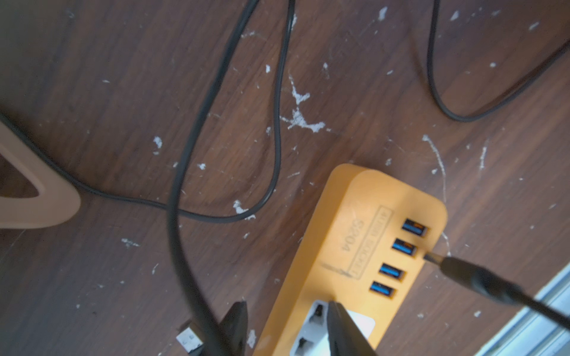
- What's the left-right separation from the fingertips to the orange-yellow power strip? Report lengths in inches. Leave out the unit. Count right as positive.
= +1.7
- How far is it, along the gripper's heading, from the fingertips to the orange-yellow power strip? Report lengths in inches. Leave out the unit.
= 0.5
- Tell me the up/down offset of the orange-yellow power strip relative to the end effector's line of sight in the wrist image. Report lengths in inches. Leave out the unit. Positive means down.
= -1.2
